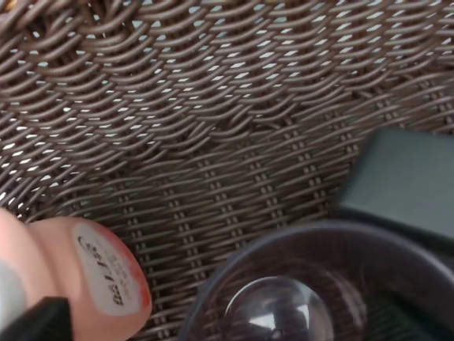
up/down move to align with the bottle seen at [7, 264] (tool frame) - Up 15 mm.
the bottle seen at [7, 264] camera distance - 115 mm.
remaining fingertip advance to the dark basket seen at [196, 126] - 111 mm.
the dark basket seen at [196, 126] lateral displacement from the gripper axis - Left 7 mm.
